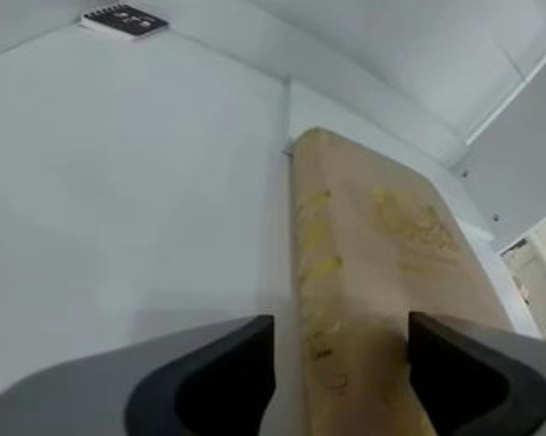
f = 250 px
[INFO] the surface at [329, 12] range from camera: 30 cm
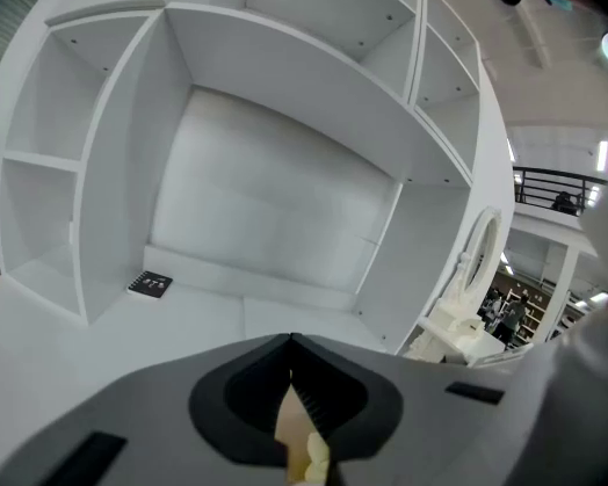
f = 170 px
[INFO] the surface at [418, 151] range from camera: 34 cm
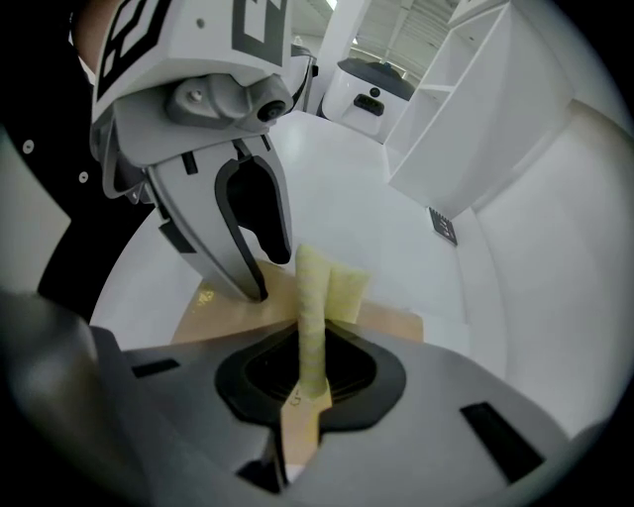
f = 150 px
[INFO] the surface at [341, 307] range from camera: 11 cm
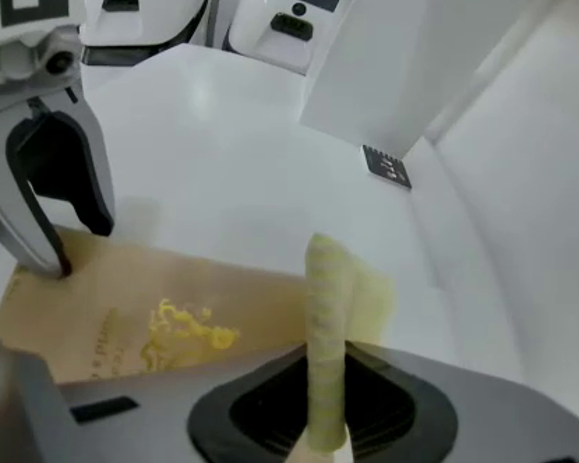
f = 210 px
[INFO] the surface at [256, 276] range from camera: 14 cm
